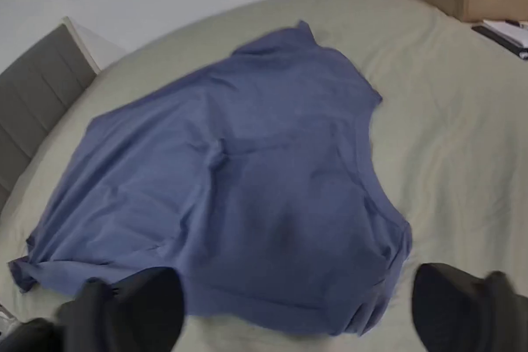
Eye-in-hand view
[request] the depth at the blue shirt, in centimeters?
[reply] 27.7 centimeters
